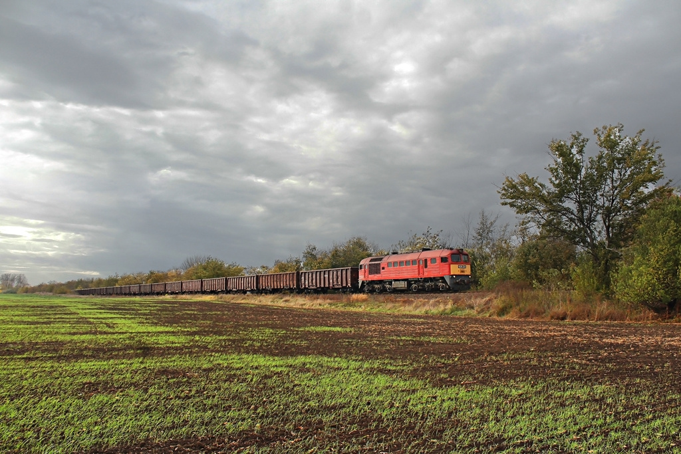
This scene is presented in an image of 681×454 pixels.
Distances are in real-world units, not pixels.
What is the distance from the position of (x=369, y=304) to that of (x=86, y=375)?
2386cm

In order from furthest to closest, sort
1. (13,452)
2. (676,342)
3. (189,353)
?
(676,342)
(189,353)
(13,452)

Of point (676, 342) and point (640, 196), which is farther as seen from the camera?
point (640, 196)

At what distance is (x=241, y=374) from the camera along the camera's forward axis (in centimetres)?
630

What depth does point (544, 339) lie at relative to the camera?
454 inches

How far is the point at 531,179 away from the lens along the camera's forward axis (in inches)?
943

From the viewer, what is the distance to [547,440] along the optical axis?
4008 mm

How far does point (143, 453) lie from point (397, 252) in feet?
130

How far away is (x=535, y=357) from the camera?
27.8 feet

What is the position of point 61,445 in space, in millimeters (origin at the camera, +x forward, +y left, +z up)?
(3582, 2136, -1676)

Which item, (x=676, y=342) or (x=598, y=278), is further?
(x=598, y=278)

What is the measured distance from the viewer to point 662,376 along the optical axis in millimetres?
6895

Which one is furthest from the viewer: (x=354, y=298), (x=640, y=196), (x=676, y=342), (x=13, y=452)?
(x=354, y=298)

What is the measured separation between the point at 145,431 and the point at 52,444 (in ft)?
2.20

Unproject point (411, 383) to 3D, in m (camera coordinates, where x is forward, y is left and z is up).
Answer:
(6.00, -0.92, -2.01)

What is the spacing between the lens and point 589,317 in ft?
62.1

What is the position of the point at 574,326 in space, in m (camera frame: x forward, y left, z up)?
(16.00, -8.00, -3.39)

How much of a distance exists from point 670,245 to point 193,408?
18901 mm

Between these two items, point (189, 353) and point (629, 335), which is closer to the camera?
point (189, 353)

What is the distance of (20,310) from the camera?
63.3 feet

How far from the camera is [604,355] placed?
8.89 m

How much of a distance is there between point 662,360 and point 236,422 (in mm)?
7919

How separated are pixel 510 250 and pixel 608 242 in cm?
2095
